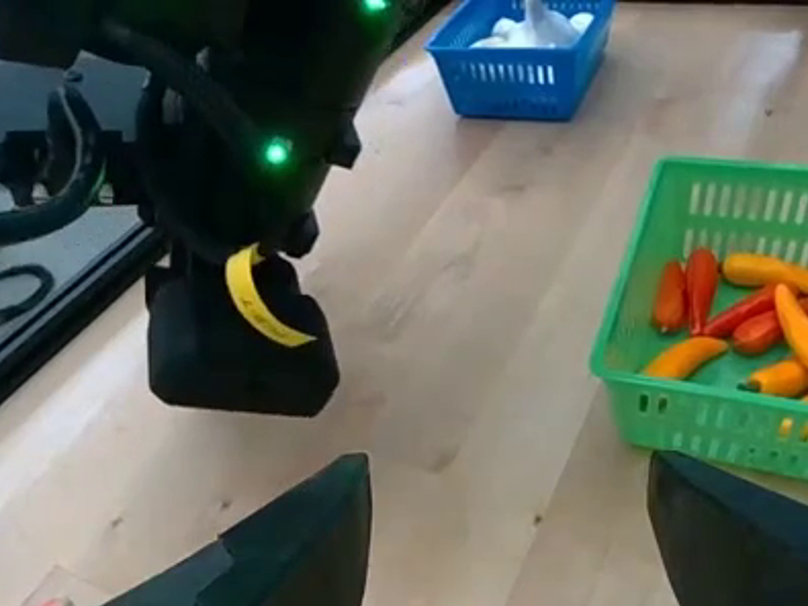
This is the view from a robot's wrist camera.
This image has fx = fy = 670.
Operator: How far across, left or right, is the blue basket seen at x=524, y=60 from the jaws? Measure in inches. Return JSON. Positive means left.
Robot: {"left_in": -1.7}
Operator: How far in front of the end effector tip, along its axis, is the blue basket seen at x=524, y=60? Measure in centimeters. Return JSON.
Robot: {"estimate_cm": 40.2}
